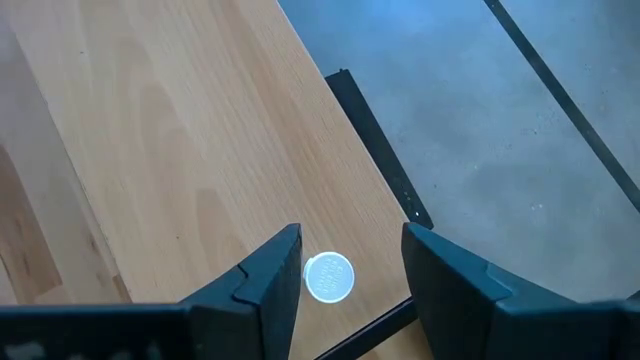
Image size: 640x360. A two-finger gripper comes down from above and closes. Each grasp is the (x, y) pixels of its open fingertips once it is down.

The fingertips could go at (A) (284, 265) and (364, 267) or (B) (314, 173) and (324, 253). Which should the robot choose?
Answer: A

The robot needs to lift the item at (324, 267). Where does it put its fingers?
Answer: [[288, 274], [360, 274]]

